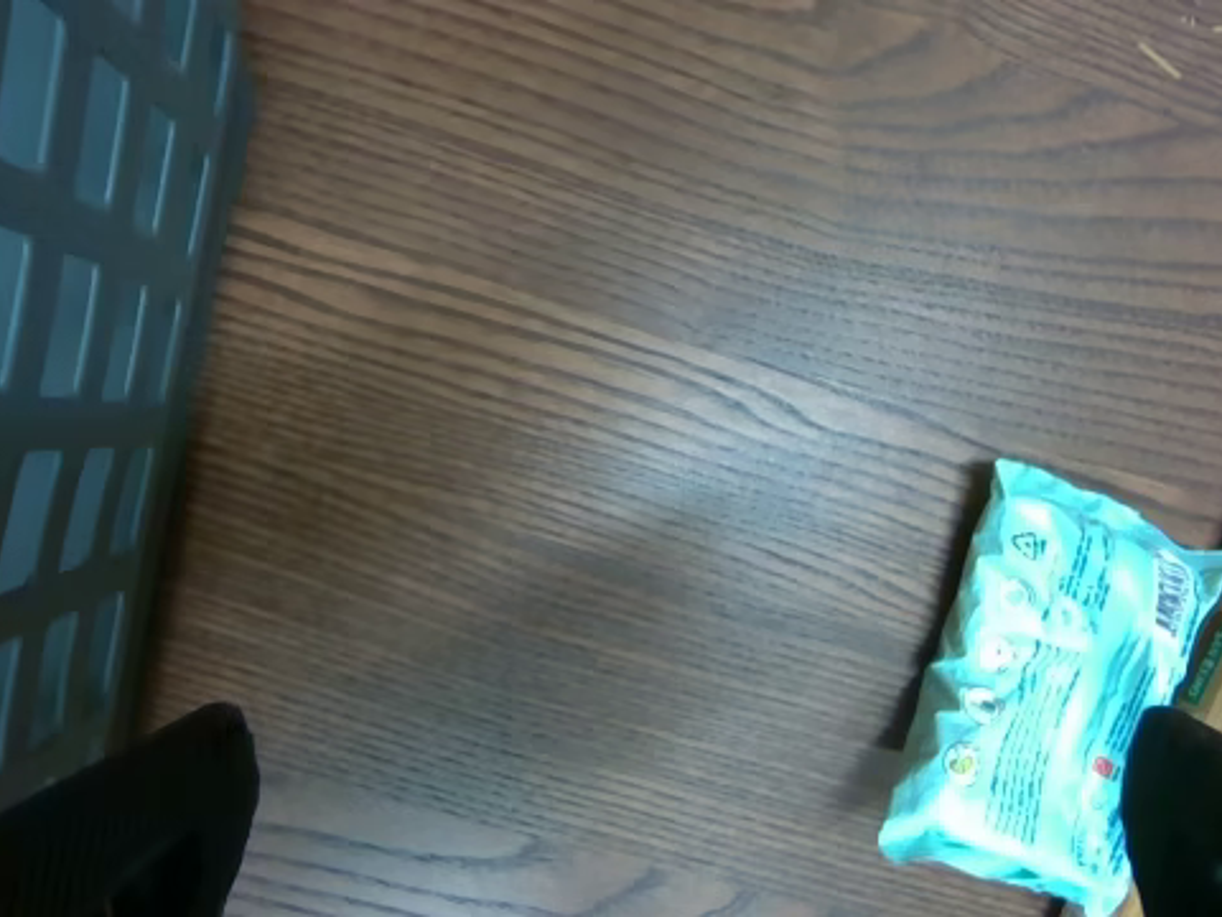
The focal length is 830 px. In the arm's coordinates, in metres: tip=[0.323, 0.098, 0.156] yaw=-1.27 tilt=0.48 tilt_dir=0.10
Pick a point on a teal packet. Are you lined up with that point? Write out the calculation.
Teal packet: pixel (1085, 594)
Going straight down, the gripper lands at: (620, 572)
Error right in the picture ≈ 0.139 m
Error up in the picture ≈ -0.003 m
Picture right, in the arm's axes = (cos(yaw), sin(yaw)) = (cos(-1.27), sin(-1.27)) = (0.296, -0.955)
Picture up, in the arm's axes = (-sin(yaw), cos(yaw)) = (0.955, 0.296)
Move = error right · picture right + error up · picture up = 0.139 · (0.296, -0.955) + (-0.003) · (0.955, 0.296) = (0.038, -0.134) m
New position = tip + move = (0.323, 0.098) + (0.038, -0.134) = (0.361, -0.036) m
Length of the move = √(0.038² + (-0.134)²) = 0.139 m
Lined up (within 0.02 m)? 0.139 ≥ 0.02, so no
